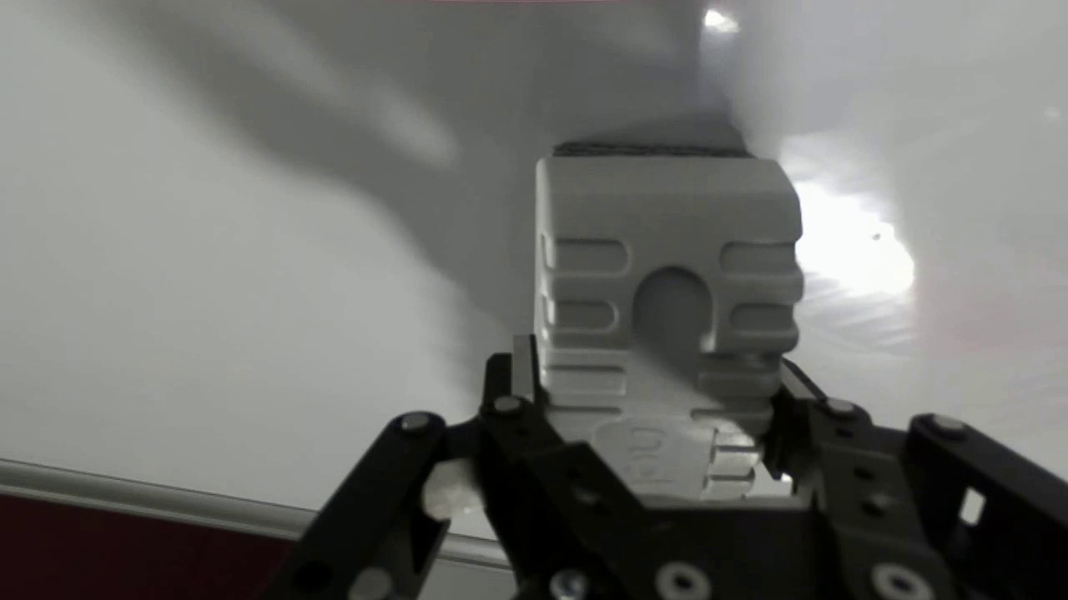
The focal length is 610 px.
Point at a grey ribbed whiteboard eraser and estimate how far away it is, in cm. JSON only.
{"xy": [669, 288], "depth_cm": 13.4}
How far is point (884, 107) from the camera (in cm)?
14.8
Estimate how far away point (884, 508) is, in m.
0.09
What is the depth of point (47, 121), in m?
0.17
